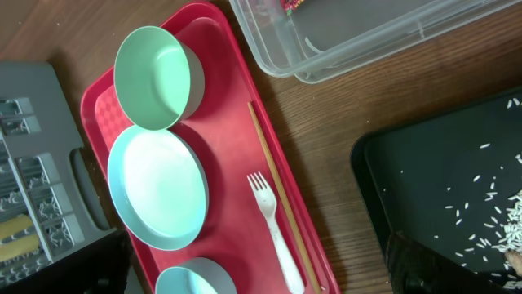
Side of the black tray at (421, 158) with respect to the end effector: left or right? From what I can see, right.
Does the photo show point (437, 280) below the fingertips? Yes.
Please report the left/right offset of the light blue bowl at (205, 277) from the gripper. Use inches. It comes to 2.7 inches to the left.
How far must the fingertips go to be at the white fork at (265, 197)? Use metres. 0.219 metres, roughly.
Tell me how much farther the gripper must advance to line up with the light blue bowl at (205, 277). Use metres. Close to 0.162 metres.
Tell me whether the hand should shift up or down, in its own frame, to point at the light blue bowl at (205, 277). Move down.
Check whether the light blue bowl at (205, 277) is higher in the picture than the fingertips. No.
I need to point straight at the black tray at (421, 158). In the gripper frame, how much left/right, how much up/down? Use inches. Go 5.9 inches to the right and 1.6 inches down.
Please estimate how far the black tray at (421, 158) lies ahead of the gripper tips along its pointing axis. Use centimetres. 14.7 centimetres or so.
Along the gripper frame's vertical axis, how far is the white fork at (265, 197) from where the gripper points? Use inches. It's 4.4 inches down in the gripper's frame.
